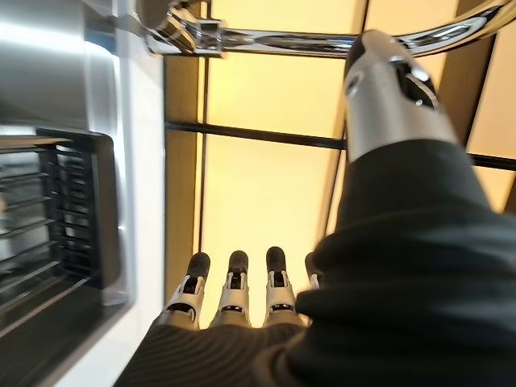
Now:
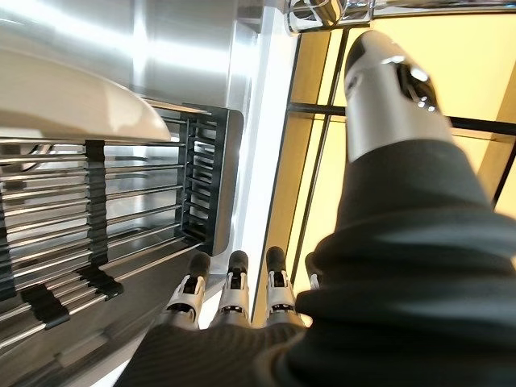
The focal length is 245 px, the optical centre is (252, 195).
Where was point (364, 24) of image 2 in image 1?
[218, 55]
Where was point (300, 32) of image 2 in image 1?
[163, 55]
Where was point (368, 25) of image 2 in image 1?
[222, 56]
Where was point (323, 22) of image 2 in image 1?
[182, 50]
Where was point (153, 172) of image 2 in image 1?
[13, 211]
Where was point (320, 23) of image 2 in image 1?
[179, 50]
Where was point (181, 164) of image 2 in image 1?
[47, 195]
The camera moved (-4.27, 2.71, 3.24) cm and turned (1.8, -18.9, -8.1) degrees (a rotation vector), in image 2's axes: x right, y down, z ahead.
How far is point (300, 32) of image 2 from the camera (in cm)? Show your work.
In image 1: (163, 55)
Lens distortion: small
Without the rotation = (163, 55) rotated by (-1.8, 18.9, 8.1) degrees = (266, 67)
Parallax in y = 67 - 32 = 35 px
Pixels from centre = 67 - 195 = -128 px
Depth = (focal length × move down - pixels from centre × move ahead) / parallax = (245 × 2.71 - (-128) × 3.24) / 35 = (663.95 - (-414.72)) / 35 = 1078.67 / 35 = 30.8 cm
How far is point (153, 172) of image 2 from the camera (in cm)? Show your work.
In image 1: (13, 211)
Lens distortion: small
Without the rotation = (13, 211) rotated by (-1.8, 18.9, 8.1) degrees = (135, 193)
Parallax in y = 193 - 172 = 21 px
Pixels from centre = 193 - 195 = -2 px
Depth = (focal length × move down - pixels from centre × move ahead) / parallax = (245 × 2.71 - (-2) × 3.24) / 21 = (663.95 - (-6.48)) / 21 = 670.43 / 21 = 31.9 cm
